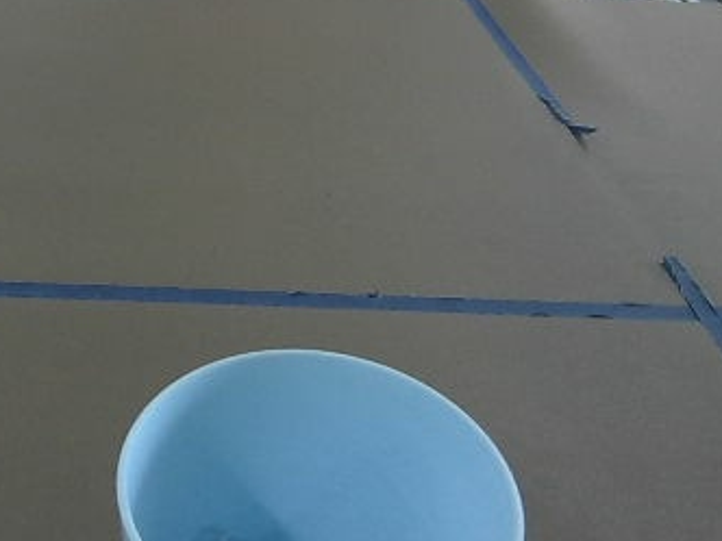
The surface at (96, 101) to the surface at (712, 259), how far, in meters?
0.304 meters
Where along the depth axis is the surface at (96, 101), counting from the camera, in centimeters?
51.0 centimeters
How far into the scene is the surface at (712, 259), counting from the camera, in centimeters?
45.8 centimeters
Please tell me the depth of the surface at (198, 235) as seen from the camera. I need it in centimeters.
41.6 centimeters
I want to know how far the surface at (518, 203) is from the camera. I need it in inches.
18.8 inches
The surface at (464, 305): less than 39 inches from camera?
yes
